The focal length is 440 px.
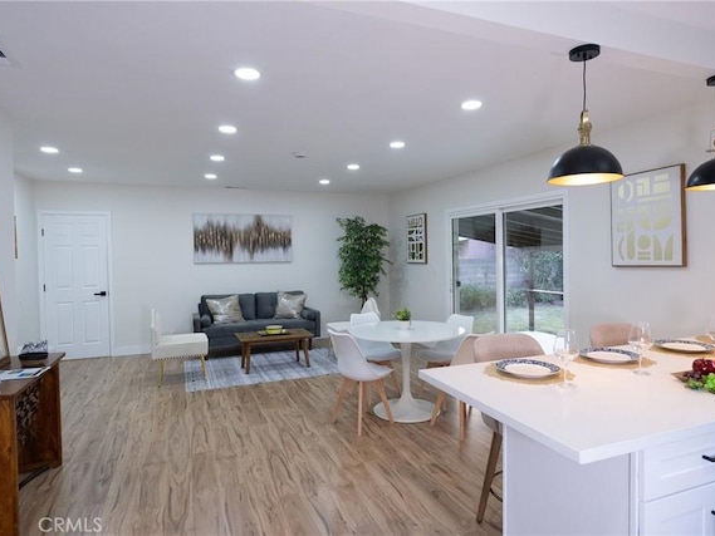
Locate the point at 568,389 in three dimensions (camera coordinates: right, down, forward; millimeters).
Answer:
(816, 470, 1671)

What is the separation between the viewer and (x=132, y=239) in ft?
21.0

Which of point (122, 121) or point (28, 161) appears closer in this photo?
point (122, 121)

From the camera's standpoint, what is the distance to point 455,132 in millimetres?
3745

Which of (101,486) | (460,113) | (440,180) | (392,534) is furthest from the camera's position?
(440,180)

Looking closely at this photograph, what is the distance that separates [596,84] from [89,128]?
3.75 m

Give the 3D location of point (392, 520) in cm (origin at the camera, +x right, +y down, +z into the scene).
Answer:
(19, 133, 231)

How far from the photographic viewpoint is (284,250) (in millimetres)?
7173

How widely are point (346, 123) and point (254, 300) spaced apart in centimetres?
398

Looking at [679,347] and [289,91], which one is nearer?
[679,347]

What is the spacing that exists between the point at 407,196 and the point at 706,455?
602 centimetres

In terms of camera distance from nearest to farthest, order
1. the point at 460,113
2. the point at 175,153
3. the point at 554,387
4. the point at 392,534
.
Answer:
1. the point at 554,387
2. the point at 392,534
3. the point at 460,113
4. the point at 175,153

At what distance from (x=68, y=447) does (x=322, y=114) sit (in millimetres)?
3089

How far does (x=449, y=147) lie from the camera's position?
4.27 metres

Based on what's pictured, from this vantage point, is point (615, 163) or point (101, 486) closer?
point (615, 163)

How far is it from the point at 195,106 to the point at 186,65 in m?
0.66

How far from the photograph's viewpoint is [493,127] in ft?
11.8

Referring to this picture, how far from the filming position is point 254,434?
346cm

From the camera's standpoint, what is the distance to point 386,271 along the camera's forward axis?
7781mm

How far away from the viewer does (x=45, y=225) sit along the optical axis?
19.7ft

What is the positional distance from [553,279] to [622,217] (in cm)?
107

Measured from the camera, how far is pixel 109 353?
20.7ft

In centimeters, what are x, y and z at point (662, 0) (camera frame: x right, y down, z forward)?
(131, -115, 184)
